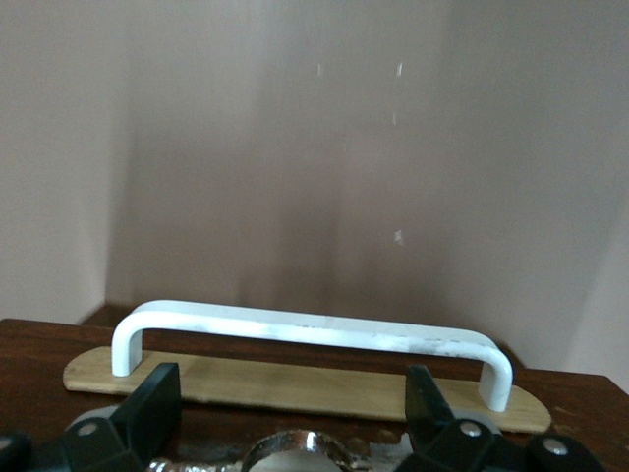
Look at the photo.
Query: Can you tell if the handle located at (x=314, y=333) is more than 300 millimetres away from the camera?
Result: no
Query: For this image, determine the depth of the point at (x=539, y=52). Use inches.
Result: Its depth is about 10.1 inches.
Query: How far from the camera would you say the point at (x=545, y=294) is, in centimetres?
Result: The depth is 31.4 centimetres.
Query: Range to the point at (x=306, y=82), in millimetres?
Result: Somewhere near 263 millimetres.
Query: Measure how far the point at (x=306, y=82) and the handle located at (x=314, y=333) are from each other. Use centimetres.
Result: Somewhere around 18.0 centimetres.
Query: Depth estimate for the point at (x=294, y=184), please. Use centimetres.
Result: It's 28.6 centimetres away.
